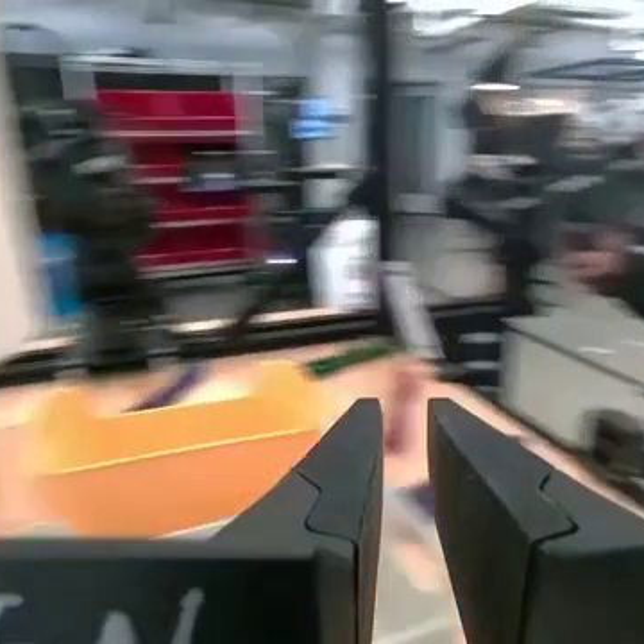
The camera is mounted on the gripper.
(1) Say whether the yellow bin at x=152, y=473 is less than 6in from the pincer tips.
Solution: no
